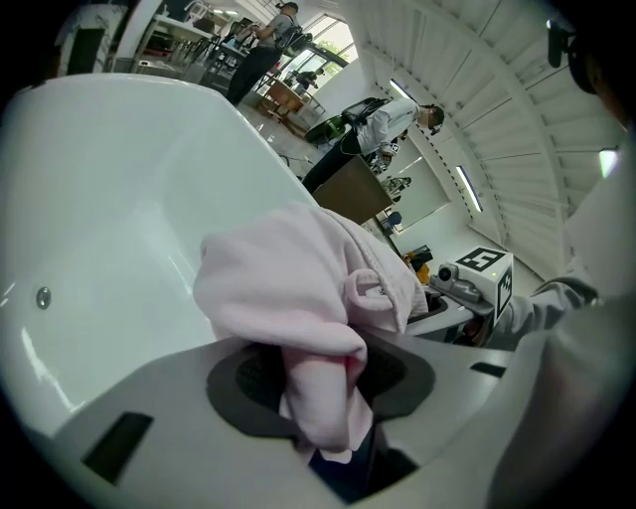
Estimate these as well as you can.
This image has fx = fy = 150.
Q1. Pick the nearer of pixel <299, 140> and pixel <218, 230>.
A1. Pixel <218, 230> is closer.

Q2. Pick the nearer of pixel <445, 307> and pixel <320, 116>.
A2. Pixel <445, 307> is closer.

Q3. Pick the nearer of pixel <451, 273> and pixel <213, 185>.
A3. Pixel <451, 273> is closer.

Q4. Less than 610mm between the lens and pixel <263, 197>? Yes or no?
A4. Yes

